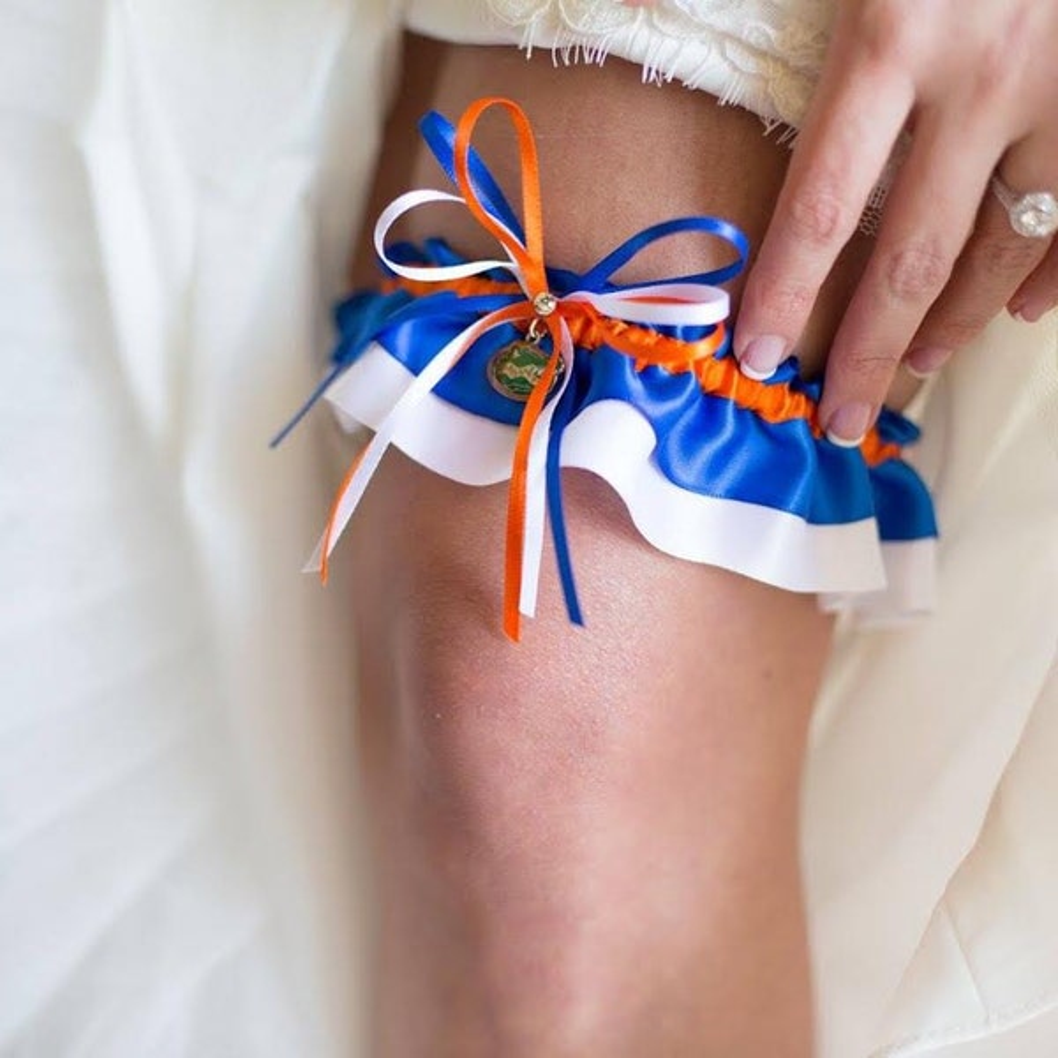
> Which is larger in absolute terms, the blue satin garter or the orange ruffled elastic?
the blue satin garter
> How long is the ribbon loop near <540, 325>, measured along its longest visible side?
118 mm
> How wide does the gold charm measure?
17 mm
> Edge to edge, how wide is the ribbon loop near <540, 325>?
79 mm
